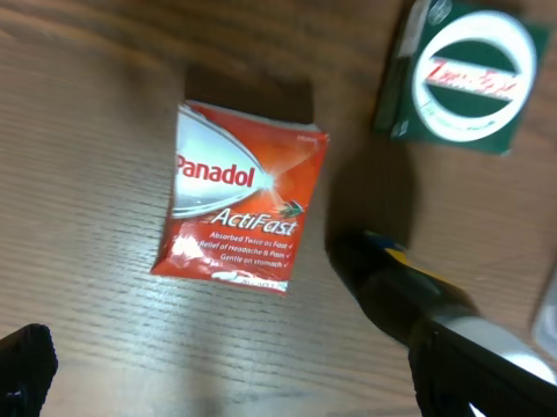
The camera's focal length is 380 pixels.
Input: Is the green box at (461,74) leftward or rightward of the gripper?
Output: Going by the photo, right.
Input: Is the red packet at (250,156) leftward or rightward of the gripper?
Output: Going by the photo, right.
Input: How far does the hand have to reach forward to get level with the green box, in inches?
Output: Close to 4.6in.
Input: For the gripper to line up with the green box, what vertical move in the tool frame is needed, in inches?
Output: You need 2.0in up.
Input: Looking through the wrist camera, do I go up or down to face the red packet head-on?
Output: Should be up.
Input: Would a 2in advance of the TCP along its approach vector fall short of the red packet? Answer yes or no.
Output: yes
